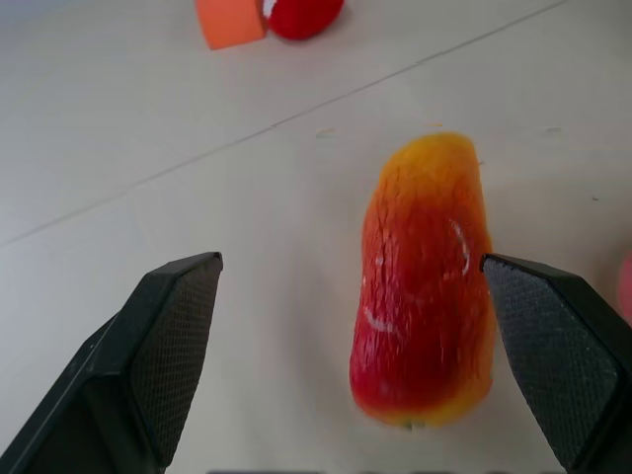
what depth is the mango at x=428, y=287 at It's roughly 12.0 cm from the lens.
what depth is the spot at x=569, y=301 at It's roughly 7.0 cm from the lens.
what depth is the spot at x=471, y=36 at It's roughly 24.9 cm from the lens.
